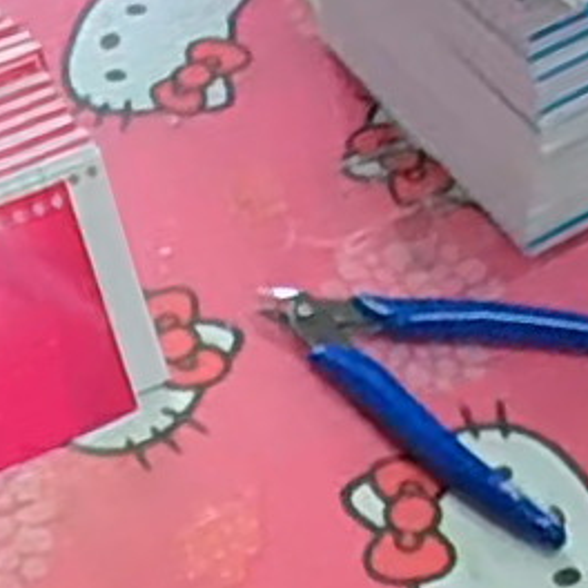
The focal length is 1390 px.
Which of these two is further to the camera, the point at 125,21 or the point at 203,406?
the point at 125,21

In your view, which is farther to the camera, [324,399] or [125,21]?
[125,21]

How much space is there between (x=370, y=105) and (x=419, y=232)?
6.6cm

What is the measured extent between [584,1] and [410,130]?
5.30 inches

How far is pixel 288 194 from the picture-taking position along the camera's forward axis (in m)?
0.51

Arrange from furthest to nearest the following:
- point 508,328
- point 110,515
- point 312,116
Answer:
1. point 312,116
2. point 508,328
3. point 110,515

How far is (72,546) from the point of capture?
42.0 centimetres

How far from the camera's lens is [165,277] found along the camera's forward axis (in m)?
0.48

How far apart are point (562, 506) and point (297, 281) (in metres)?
0.12

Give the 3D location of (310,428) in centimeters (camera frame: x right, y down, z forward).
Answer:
(0.5, 4.3, 44.8)

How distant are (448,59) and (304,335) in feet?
0.34

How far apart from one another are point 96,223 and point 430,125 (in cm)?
14.2

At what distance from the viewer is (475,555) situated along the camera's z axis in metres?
0.42

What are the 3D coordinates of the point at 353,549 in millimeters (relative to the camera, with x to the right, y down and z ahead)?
(18, 77, 423)

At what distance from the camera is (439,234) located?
1.653 ft

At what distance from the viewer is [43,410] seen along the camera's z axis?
436 mm

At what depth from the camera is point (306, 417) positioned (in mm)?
451

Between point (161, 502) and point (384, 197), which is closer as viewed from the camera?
point (161, 502)

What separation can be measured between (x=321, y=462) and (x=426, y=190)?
0.12m

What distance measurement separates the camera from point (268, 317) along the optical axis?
0.47m

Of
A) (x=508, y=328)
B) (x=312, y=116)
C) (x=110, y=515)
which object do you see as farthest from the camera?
(x=312, y=116)

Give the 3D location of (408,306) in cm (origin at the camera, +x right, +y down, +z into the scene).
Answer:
(3.8, 0.4, 47.6)

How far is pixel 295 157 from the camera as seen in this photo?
1.719ft
